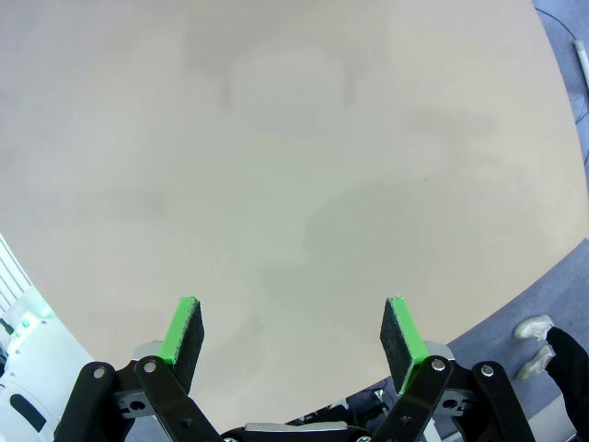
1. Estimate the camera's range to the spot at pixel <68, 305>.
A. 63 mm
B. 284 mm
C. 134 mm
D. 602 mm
B. 284 mm
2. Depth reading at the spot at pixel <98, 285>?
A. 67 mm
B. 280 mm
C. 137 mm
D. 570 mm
B. 280 mm
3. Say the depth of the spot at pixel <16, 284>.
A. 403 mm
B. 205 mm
A. 403 mm
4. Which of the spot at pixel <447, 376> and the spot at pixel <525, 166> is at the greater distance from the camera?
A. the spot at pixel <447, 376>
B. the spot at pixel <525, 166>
B. the spot at pixel <525, 166>
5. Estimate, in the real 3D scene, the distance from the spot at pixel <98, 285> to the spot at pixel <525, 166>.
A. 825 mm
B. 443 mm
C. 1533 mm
B. 443 mm
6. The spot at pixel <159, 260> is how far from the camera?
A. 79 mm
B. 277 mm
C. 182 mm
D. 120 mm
B. 277 mm
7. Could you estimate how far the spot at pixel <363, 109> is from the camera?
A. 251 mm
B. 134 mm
A. 251 mm
